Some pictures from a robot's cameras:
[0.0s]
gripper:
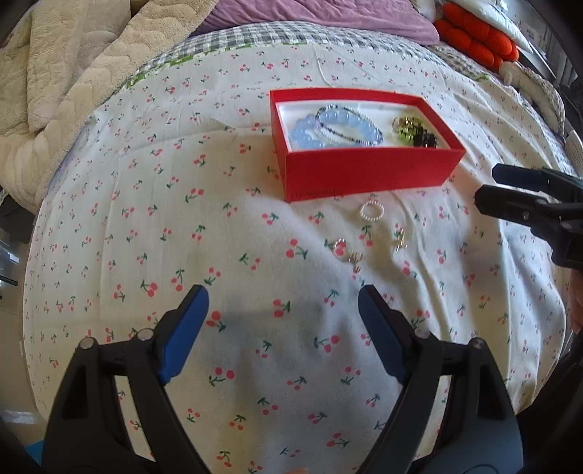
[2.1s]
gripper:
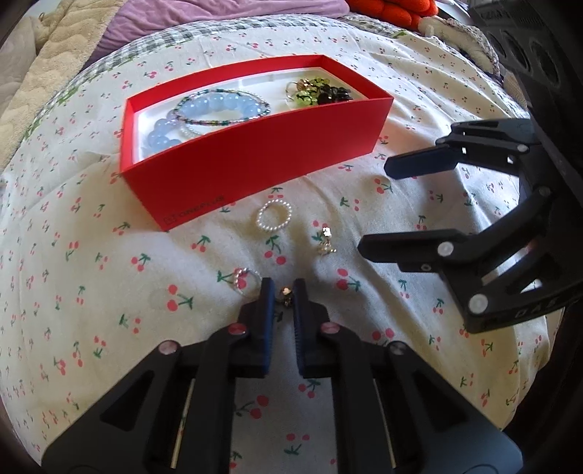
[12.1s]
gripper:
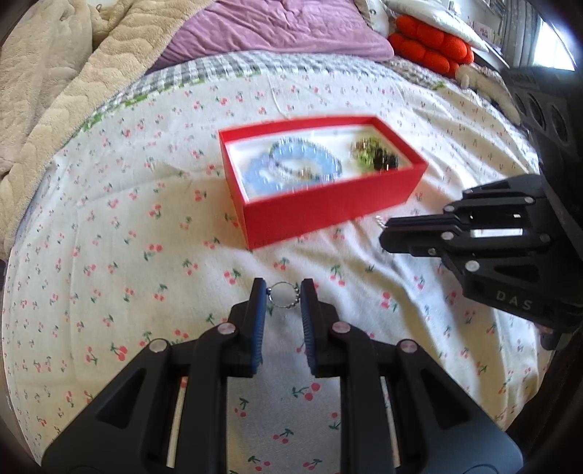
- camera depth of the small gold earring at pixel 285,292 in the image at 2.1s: 4.6 inches
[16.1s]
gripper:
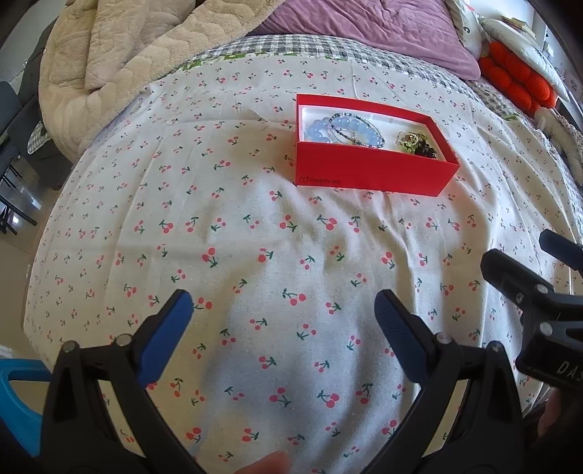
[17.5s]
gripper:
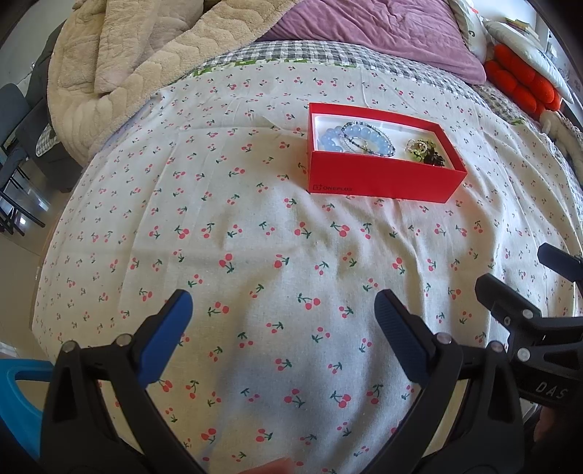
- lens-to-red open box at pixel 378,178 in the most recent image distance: 7.9 inches
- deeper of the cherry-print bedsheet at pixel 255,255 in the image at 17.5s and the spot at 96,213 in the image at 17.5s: the spot at 96,213 in the image at 17.5s
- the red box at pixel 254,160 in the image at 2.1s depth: 4.8 inches
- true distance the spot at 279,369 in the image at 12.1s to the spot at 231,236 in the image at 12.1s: 4.2 inches
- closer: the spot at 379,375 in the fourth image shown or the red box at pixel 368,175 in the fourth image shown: the spot at 379,375 in the fourth image shown
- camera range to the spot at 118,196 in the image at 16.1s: 9.4 inches
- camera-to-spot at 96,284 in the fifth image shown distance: 7.8 inches
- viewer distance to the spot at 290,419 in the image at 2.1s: 3.2 inches
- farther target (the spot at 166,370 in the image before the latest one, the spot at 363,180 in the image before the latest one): the spot at 363,180 in the image before the latest one
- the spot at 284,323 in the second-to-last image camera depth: 6.2 inches
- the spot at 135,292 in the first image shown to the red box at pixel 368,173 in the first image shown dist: 8.5 inches
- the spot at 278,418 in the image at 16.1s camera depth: 4.8 inches
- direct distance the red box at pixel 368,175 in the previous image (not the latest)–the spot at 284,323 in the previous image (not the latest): 6.1 inches
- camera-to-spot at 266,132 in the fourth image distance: 10.1 inches
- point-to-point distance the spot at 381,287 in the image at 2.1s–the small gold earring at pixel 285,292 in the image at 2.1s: 2.2 inches
